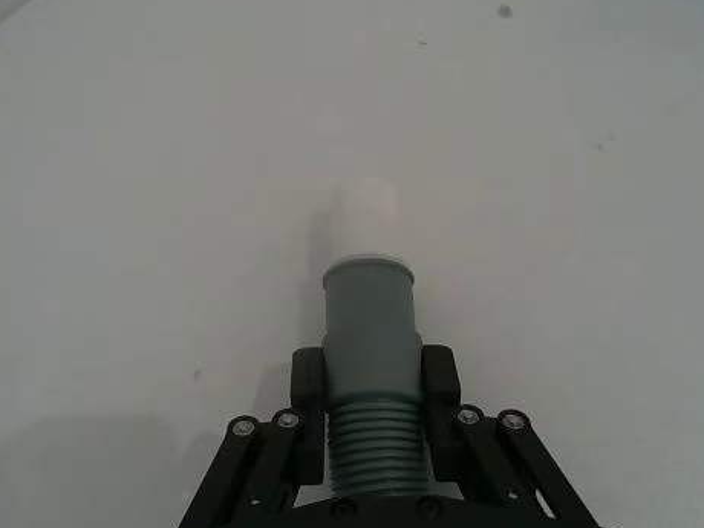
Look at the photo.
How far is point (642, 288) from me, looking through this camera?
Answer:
~0.173 metres
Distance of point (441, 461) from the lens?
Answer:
~0.138 metres
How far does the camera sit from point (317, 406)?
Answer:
~0.145 metres
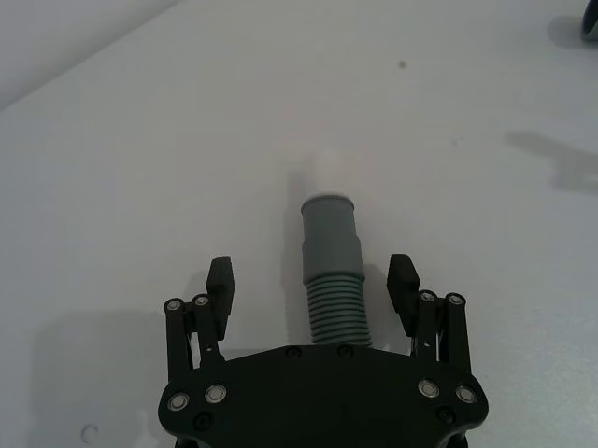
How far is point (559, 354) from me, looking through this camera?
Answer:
~0.162 metres
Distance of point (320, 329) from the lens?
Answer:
~0.152 metres
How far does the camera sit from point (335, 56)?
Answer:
~0.251 metres
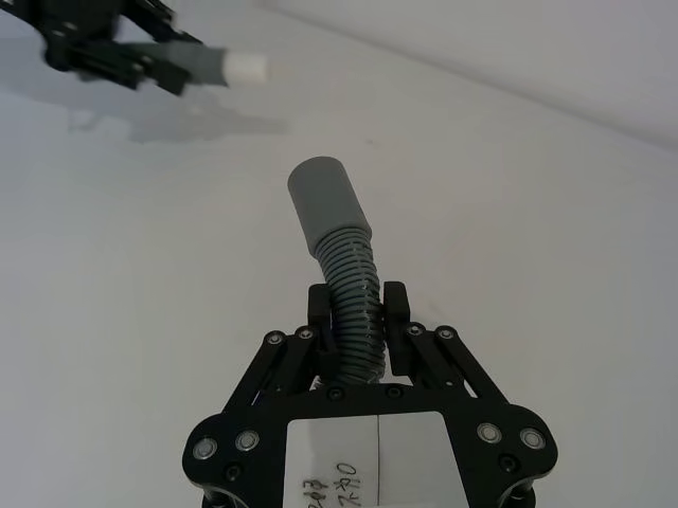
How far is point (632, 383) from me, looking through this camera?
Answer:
~0.200 metres
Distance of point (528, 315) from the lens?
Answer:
~0.224 metres
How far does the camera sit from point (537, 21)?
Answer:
~0.352 metres
